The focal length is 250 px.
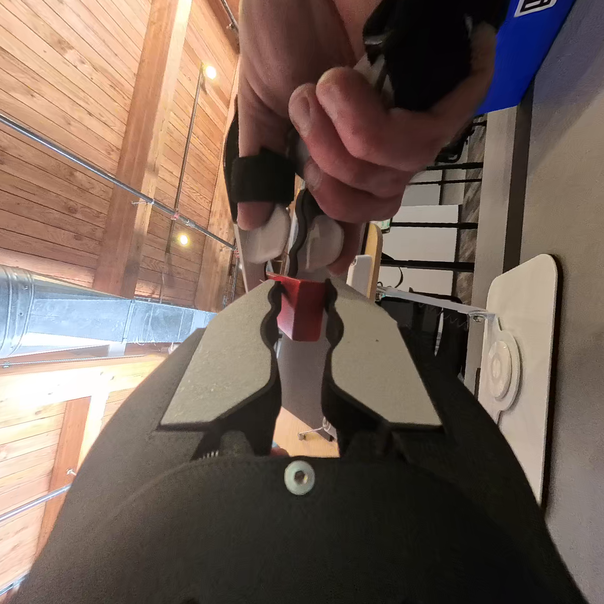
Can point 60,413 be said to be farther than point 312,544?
Yes

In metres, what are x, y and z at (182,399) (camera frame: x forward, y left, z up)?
(0.068, 0.032, -0.026)

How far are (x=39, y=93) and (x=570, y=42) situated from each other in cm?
300.5

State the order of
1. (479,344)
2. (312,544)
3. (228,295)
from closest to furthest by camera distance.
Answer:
(312,544) < (479,344) < (228,295)

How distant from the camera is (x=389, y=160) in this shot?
0.093 meters

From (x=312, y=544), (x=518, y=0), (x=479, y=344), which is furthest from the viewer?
(x=479, y=344)

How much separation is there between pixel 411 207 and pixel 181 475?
5.106 meters

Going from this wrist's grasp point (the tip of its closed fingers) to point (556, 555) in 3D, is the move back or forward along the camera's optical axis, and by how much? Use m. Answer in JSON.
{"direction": "back", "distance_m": 0.100}

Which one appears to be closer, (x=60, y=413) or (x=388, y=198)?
(x=388, y=198)

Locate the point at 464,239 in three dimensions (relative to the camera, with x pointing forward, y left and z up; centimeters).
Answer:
(391.2, -251.3, 96.4)

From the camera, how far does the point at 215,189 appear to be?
3.585m

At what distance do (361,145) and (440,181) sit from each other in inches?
127.21

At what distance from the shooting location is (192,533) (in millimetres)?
42

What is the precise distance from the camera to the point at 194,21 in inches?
118.26

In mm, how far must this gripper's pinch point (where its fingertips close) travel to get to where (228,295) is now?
4129

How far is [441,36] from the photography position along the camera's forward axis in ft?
0.226

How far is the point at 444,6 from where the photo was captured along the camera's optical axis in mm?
66

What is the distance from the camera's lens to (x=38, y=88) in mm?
1850

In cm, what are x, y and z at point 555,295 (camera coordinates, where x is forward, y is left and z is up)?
(20.5, -20.5, 0.5)

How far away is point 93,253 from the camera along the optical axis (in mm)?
2292

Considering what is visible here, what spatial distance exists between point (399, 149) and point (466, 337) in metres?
1.630

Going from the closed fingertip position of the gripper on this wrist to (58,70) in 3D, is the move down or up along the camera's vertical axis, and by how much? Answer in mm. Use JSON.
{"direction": "up", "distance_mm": 1763}

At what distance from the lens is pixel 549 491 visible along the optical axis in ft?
0.630

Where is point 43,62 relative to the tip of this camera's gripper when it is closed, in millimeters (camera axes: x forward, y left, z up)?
(1718, 1898, 1751)

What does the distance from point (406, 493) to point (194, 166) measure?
3.909 meters

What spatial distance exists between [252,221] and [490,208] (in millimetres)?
428

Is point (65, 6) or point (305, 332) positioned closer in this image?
point (305, 332)
